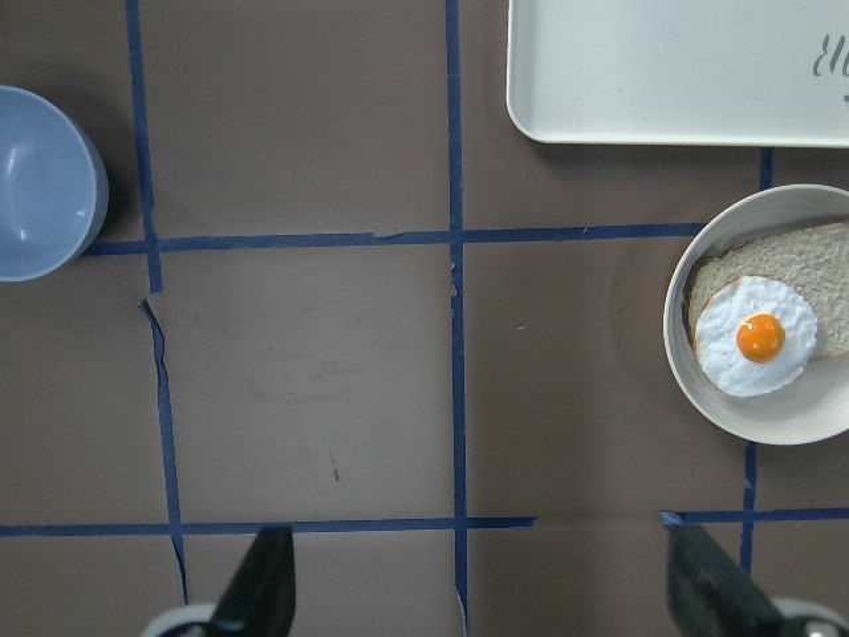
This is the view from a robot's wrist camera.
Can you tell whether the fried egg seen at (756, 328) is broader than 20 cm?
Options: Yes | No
No
